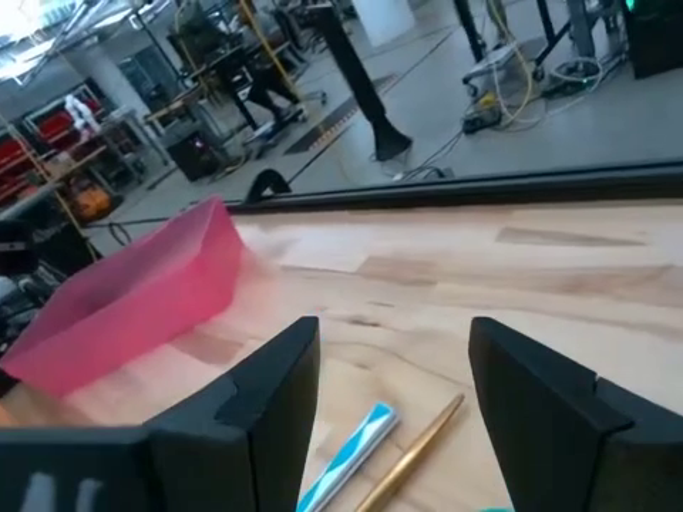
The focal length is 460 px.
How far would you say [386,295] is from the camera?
1.239ft

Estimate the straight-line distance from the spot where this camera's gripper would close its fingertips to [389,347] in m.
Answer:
0.220

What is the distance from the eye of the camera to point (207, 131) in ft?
14.754

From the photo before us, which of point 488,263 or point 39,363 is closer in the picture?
point 488,263

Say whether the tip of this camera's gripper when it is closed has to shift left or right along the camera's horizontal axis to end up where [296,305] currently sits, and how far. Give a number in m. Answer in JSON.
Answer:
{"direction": "left", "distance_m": 0.055}

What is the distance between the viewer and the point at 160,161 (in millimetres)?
4754

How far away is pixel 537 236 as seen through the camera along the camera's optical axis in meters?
0.340

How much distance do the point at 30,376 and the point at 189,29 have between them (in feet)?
14.464

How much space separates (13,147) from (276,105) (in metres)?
2.408

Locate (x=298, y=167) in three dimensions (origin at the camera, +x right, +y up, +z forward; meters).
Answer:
(-0.338, 0.698, 3.616)

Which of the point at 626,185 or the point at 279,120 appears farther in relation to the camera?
the point at 279,120

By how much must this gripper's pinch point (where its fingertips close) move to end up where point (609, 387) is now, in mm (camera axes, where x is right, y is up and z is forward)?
(27, -1, -41)

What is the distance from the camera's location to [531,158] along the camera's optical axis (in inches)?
80.78

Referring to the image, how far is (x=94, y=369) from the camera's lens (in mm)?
499

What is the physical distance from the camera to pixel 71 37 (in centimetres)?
433.3

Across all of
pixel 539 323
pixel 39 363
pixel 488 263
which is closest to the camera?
pixel 539 323

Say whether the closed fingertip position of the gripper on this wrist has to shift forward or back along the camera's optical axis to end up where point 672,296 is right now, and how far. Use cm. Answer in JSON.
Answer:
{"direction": "forward", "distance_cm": 13.5}

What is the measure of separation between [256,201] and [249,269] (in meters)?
0.167

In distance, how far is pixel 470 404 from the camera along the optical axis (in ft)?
0.830

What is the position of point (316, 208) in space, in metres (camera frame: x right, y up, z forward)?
(-0.031, 0.061, 0.592)

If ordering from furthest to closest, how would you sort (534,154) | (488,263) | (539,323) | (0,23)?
(0,23) > (534,154) > (488,263) > (539,323)

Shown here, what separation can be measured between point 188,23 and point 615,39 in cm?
347.3

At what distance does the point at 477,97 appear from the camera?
2998 millimetres

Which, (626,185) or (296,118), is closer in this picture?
(626,185)

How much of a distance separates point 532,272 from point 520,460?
257 mm

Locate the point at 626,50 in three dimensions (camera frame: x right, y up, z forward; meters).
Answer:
(1.513, 1.091, 2.373)

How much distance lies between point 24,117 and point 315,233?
4.805m
